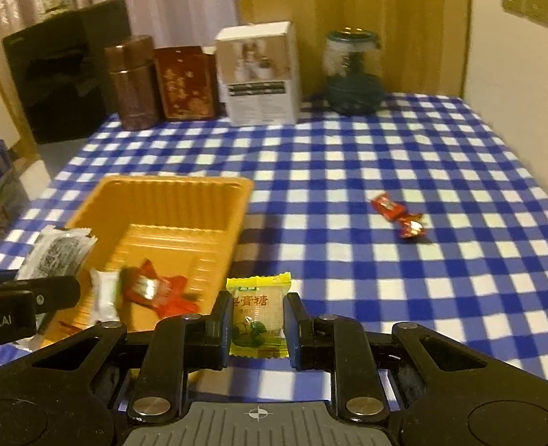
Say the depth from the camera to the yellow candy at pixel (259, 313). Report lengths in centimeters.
13.8 cm, roughly.

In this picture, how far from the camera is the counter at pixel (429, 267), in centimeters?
I'd say 38.5 cm.

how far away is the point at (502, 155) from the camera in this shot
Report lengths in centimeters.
It's about 54.7 cm away.

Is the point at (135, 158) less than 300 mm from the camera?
No

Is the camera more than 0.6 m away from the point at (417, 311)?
No

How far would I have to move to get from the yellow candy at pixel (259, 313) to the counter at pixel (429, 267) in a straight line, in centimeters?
I get 30.7 cm.

